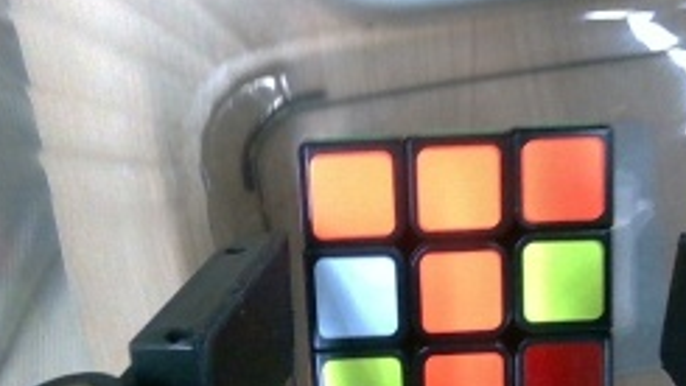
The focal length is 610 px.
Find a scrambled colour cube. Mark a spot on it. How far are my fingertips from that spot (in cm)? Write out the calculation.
Where the fingertips would meet: at (467, 281), depth ≈ 11.2 cm
Scrambled colour cube: at (457, 289), depth ≈ 11.4 cm
Forward = object depth - fingertip depth = 11.4 - 11.2 = 0.2 cm
Right of the fingertips ≈ -0.2 cm
Down from the fingertips ≈ 0.2 cm
Total distance = sqrt(forward^2 + right^2 + down^2) = sqrt(0.2^2 + (-0.2)^2 + 0.2^2) = 0.3 cm
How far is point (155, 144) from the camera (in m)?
0.164
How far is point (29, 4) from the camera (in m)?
0.158
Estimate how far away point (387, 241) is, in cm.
11.2
